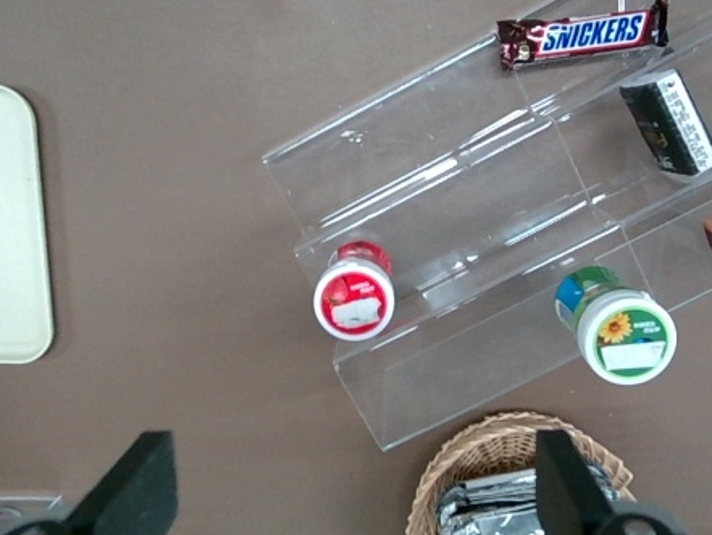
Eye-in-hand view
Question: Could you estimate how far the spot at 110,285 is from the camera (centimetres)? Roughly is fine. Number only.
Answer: 62

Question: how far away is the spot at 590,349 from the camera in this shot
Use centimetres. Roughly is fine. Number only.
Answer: 36

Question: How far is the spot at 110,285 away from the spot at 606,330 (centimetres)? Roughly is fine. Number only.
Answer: 45

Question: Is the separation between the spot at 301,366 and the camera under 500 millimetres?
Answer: no

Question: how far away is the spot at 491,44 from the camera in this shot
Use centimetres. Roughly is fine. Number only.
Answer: 53

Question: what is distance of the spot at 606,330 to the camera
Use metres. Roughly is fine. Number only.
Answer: 0.35

